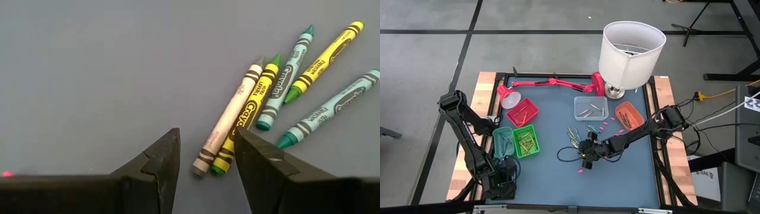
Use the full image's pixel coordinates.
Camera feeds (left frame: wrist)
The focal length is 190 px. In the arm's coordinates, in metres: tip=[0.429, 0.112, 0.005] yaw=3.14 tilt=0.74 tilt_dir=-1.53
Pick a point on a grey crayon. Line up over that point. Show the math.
Grey crayon: pixel (229, 121)
Spot straight below the gripper: (208, 140)
Offset right in the picture ≈ 0.013 m
Offset up in the picture ≈ 0.011 m
Picture right, in the arm's axes = (cos(yaw), sin(yaw)) = (cos(3.14), sin(3.14)) = (-1.000, 0.002)
Picture up, in the arm's axes = (-sin(yaw), cos(yaw)) = (-0.002, -1.000)
Move = offset right × picture right + offset up × picture up = 0.013 × (-1.000, 0.002) + 0.011 × (-0.002, -1.000) = (-0.013, -0.011) m
Goal = tip + move = (0.429, 0.112) + (-0.013, -0.011) = (0.416, 0.101) m
Distance to move = √((-0.013)² + (-0.011)²) = 0.017 m
Already lined up (within 0.02 m)? 0.017 < 0.02, so yes
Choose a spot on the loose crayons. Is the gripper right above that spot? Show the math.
Loose crayons: pixel (279, 89)
Spot straight below the gripper: (208, 140)
Offset right in the picture ≈ 0.048 m
Offset up in the picture ≈ 0.033 m
Picture right, in the arm's axes = (cos(yaw), sin(yaw)) = (cos(3.14), sin(3.14)) = (-1.000, 0.002)
Picture up, in the arm's axes = (-sin(yaw), cos(yaw)) = (-0.002, -1.000)
Move = offset right × picture right + offset up × picture up = 0.048 × (-1.000, 0.002) + 0.033 × (-0.002, -1.000) = (-0.048, -0.033) m
Goal = tip + move = (0.429, 0.112) + (-0.048, -0.033) = (0.381, 0.079) m
Distance to move = √((-0.048)² + (-0.033)²) = 0.058 m
Lined up (within 0.02 m)? 0.058 ≥ 0.02, so no
